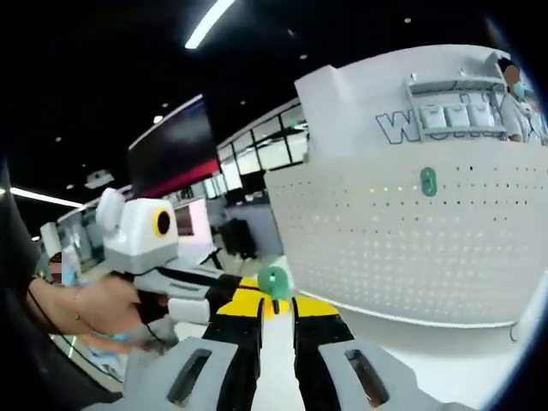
How far is the surface at column 344, row 101 from where the picture was taken? Answer: 83.2 in
Distance between the surface at column 344, row 101 and the surface at column 327, row 151 please Answer: 32.5 in
Using depth, how far is the surface at column 402, row 151 from the surface at column 207, row 287? Answer: 11.8 in
